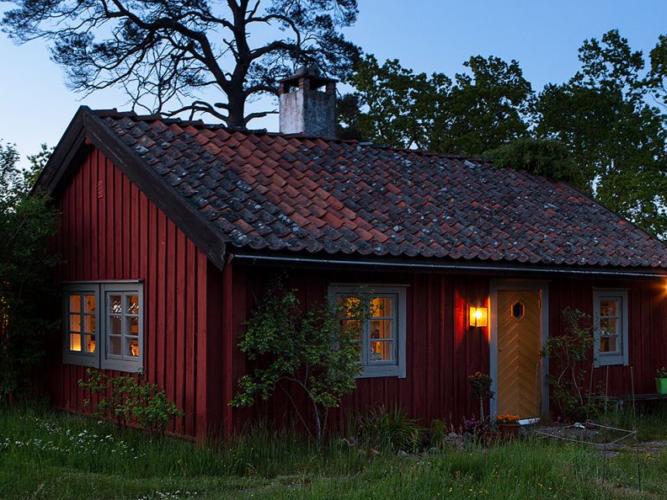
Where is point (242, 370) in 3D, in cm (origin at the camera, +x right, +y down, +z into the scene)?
(-107, 142, 1031)

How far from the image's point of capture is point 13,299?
13235mm

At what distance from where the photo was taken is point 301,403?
35.6 ft

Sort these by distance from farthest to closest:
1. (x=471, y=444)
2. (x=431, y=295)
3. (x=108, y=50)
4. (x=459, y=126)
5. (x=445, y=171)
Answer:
1. (x=459, y=126)
2. (x=108, y=50)
3. (x=445, y=171)
4. (x=431, y=295)
5. (x=471, y=444)

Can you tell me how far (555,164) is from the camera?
16.9m

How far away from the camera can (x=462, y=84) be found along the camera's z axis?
31485 mm

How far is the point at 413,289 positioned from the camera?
11.9 meters

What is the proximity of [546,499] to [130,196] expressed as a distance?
23.8 feet

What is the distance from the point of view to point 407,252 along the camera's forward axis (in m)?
11.1

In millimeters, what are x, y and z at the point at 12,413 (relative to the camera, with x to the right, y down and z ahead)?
(-4530, 2312, 12364)

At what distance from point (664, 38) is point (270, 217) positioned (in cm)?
2588

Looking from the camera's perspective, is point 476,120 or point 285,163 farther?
point 476,120

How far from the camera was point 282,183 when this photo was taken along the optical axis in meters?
12.3

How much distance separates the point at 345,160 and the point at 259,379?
487cm

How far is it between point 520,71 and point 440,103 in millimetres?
3632

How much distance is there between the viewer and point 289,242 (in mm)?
10284

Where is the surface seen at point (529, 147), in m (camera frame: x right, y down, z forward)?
(3.80, -1.98, 17.00)

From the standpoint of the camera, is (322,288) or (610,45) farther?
(610,45)

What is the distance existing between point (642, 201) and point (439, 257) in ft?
62.3

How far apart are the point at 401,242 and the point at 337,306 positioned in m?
1.31

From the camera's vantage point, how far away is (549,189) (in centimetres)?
1617

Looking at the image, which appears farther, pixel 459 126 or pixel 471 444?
pixel 459 126

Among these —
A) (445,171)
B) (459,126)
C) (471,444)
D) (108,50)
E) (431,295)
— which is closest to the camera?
(471,444)
